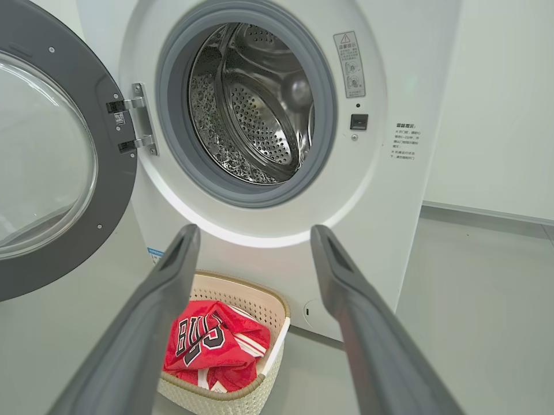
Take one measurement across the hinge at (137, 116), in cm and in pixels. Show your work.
Real size ≈ 10.2 cm
Edge pixels: (132, 87), (144, 147)
Size in the image = sqrt((144 - 132)^2 + (147 - 87)^2) = 61 px
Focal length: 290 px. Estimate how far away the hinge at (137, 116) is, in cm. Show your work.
Distance from the camera = focal length * real size / size in the image = 290 * 10.2 / 61 = 48.5 cm
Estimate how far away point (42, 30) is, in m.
0.356
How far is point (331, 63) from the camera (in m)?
0.333
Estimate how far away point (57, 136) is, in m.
0.383
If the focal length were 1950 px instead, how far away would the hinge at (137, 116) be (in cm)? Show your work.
Distance from the camera = focal length * real size / size in the image = 1950 * 10.2 / 61 = 326.1 cm
